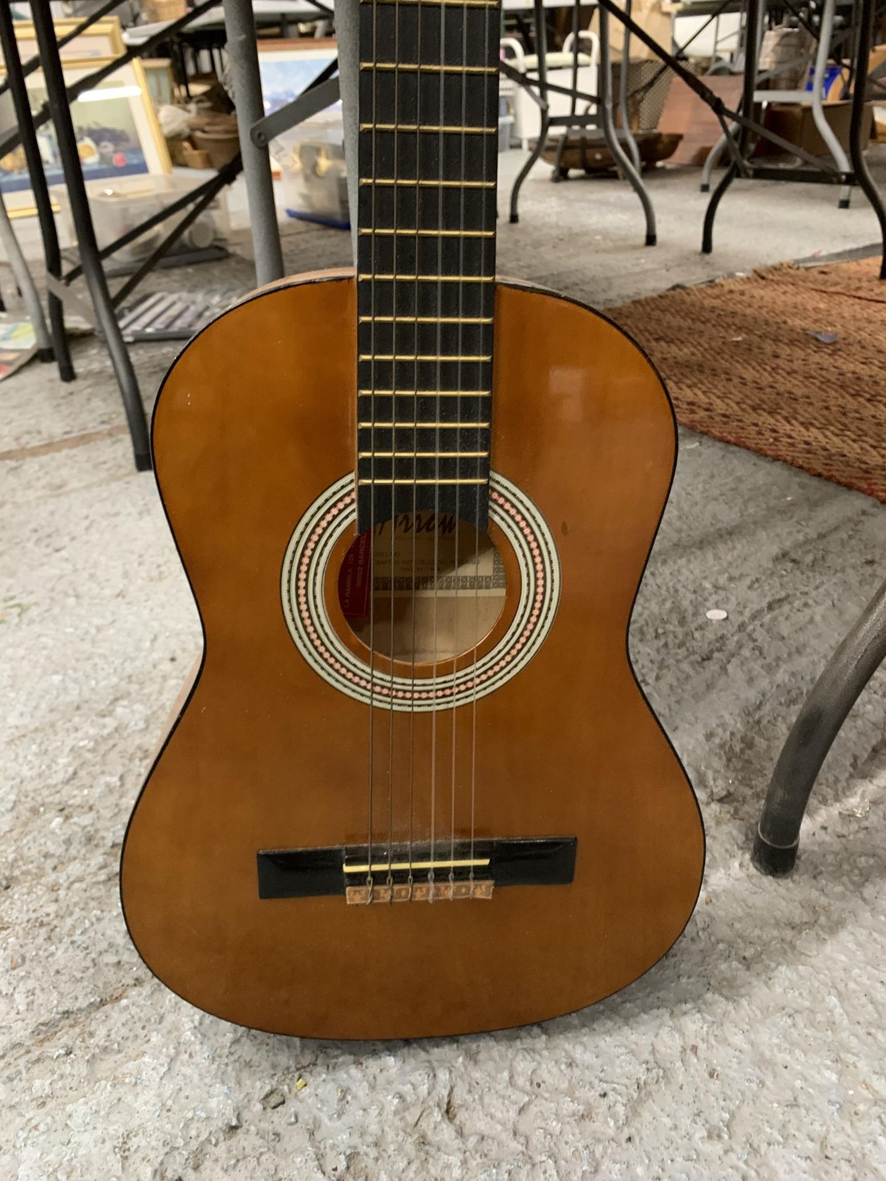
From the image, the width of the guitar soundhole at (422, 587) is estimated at 9.2 cm.
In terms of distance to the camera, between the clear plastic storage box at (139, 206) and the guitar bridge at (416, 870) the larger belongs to the clear plastic storage box.
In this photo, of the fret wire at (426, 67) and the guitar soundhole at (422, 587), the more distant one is the guitar soundhole.
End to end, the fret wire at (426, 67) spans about 6.2 cm.
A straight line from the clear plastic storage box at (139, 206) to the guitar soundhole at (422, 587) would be 161.9 cm long.
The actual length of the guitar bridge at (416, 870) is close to 16.4 cm.
